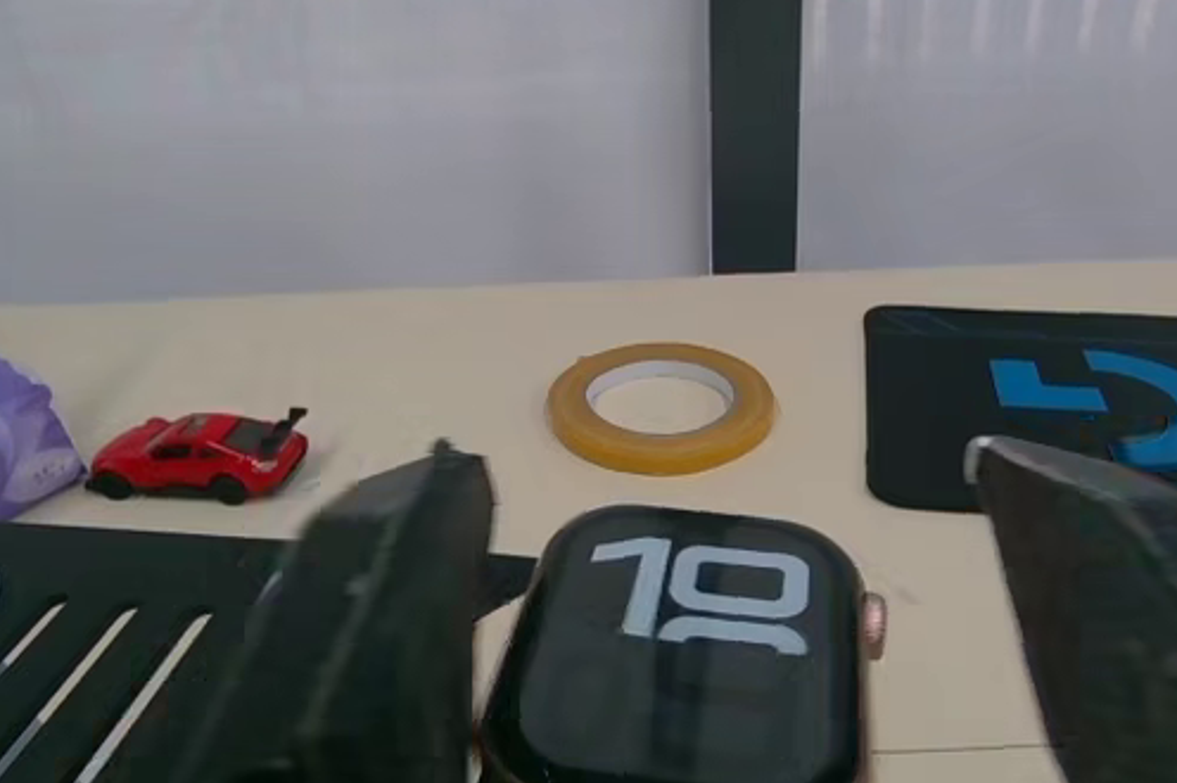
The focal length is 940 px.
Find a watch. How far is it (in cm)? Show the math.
Pixel: (675, 715)
Endpoints: (503, 662), (867, 710)
Size in pixels = √((867 - 503)² + (710 - 662)²) = 367 px
Actual size ≈ 3.6 cm
Depth = focal length · actual size / size in pixels = 940 · 3.6 / 367 = 9.2 cm
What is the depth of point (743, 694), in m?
0.09
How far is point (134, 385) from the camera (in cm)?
51.7
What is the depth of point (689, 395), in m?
0.49
